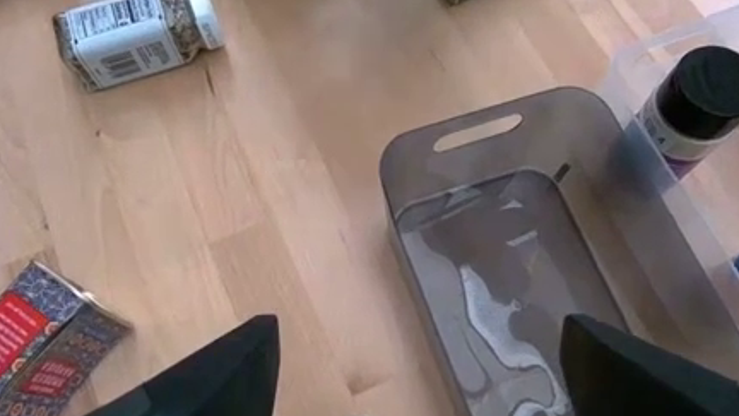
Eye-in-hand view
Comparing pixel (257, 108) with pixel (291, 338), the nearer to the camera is pixel (291, 338).
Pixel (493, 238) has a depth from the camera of 37.1 cm.
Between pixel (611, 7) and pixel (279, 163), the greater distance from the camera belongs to pixel (611, 7).
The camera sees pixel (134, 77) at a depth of 41.6 cm.
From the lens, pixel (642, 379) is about 8.2 cm away.
